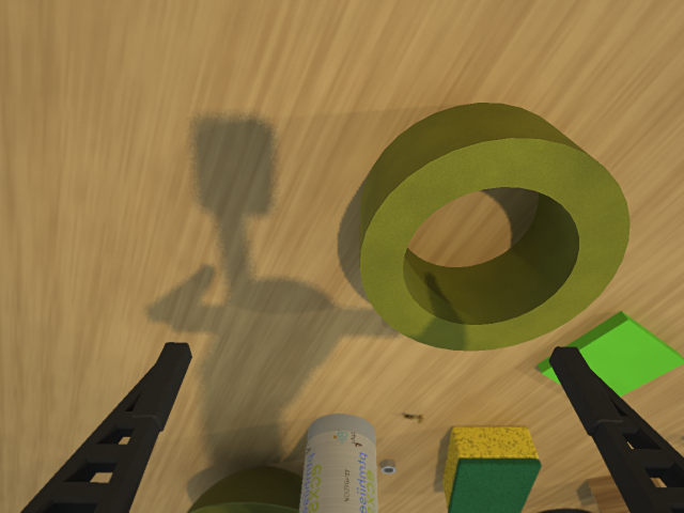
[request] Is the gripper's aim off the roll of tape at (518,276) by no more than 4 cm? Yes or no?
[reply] no
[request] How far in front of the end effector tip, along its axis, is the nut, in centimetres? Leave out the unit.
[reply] 10.7
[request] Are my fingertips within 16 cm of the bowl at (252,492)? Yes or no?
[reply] no
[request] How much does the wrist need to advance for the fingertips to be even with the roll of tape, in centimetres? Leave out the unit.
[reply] 8.6
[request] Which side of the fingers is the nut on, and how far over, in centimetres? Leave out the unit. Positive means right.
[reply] +3.4
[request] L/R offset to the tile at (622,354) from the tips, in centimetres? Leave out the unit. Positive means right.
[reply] +17.8
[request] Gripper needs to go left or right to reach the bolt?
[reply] right
